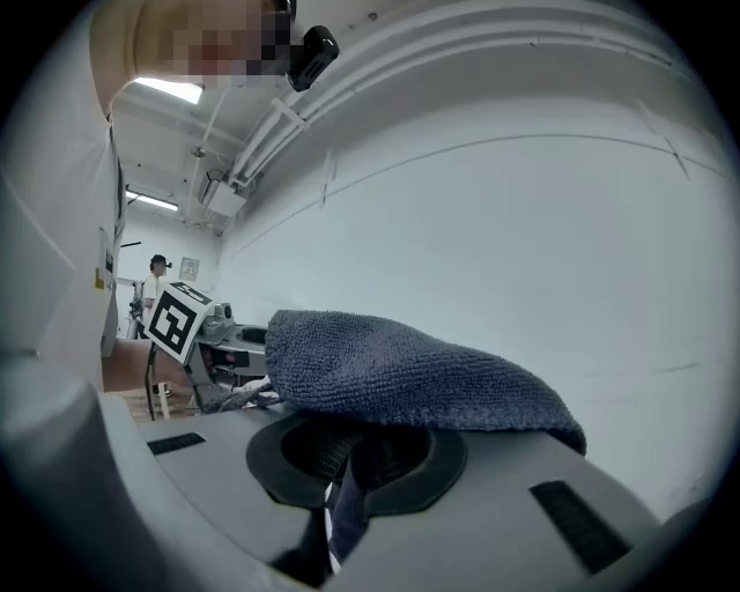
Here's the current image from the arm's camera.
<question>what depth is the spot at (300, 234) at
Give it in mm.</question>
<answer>1443 millimetres.</answer>
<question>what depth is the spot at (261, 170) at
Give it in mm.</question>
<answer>2274 millimetres.</answer>
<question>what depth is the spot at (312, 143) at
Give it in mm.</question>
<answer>1661 millimetres.</answer>
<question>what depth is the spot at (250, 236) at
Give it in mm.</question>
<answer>2302 millimetres.</answer>
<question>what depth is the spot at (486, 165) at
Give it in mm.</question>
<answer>651 millimetres.</answer>
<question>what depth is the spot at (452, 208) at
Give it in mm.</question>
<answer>740 millimetres.</answer>
